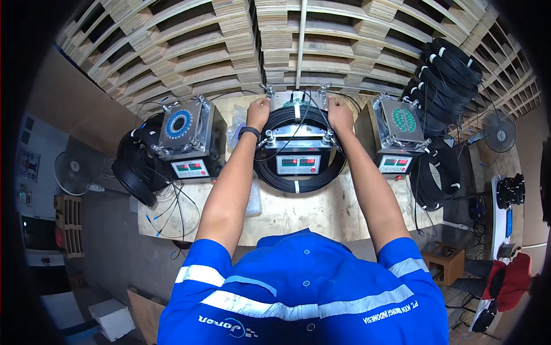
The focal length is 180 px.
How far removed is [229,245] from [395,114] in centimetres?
65.6

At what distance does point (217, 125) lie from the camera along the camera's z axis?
33.31 inches

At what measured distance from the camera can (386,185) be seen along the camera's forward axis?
33.9 centimetres

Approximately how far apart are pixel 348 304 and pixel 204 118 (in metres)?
0.68

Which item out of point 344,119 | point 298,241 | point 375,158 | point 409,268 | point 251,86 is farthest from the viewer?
point 251,86

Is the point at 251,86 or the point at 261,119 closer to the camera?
the point at 261,119

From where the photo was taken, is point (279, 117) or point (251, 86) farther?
point (251, 86)

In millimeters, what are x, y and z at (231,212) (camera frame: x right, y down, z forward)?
(-99, 57, 315)

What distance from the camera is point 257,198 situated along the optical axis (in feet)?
2.41

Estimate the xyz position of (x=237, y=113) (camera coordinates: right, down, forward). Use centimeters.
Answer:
(-20.4, -28.9, 69.5)

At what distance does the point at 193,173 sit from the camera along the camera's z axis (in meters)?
0.65

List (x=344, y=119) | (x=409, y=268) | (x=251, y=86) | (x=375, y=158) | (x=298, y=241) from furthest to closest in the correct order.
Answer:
(x=251, y=86)
(x=375, y=158)
(x=344, y=119)
(x=298, y=241)
(x=409, y=268)

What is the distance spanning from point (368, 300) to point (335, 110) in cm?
45.1

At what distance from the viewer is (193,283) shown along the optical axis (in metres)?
0.20

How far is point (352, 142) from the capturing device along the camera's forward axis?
0.41 m

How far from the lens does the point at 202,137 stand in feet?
1.85

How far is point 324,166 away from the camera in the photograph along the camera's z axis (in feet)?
2.09

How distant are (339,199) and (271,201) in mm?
297

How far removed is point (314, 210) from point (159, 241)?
5.339 ft

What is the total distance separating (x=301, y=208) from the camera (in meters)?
0.75

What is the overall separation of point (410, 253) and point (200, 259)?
1.102 ft

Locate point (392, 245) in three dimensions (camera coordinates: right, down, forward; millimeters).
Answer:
(184, 110, 248)

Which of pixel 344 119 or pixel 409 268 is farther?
pixel 344 119
